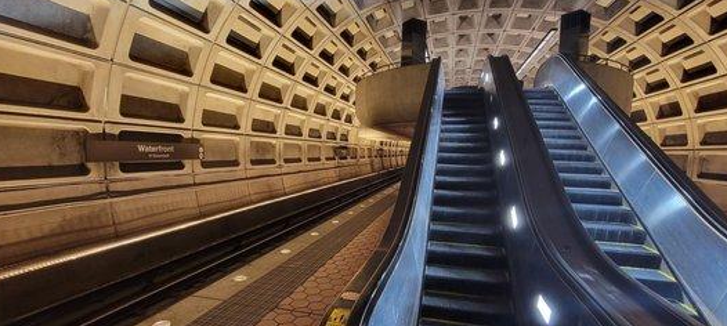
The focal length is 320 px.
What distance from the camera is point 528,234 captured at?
2867 mm

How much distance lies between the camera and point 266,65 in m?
7.52

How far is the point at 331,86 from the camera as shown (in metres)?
11.4

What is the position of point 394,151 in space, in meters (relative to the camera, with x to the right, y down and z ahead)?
(2.25, -0.85, 22.20)

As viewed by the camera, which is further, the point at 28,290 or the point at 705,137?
the point at 705,137

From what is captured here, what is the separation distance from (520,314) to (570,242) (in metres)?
0.91

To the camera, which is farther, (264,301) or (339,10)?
(339,10)

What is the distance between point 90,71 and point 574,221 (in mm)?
6000

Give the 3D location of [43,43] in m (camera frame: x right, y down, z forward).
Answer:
(-3.67, -1.38, 3.80)

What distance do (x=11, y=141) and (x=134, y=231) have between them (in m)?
1.80

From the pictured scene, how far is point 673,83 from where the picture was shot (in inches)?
361

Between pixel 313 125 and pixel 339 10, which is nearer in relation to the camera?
pixel 339 10

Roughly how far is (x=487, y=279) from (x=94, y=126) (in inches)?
213

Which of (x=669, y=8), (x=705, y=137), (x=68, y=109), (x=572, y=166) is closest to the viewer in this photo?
(x=68, y=109)

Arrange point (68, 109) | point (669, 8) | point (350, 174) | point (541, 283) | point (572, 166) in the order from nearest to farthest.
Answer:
point (541, 283), point (68, 109), point (572, 166), point (669, 8), point (350, 174)

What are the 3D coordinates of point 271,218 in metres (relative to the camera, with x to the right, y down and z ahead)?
(-2.07, 1.27, 7.30)

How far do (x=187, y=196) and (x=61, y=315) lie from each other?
248 centimetres

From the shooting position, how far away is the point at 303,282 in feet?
14.6

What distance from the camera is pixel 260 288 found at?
14.3 ft

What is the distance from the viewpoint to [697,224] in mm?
3056

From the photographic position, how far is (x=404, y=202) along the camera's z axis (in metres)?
3.20

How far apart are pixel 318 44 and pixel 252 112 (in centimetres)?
295

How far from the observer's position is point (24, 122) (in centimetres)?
378
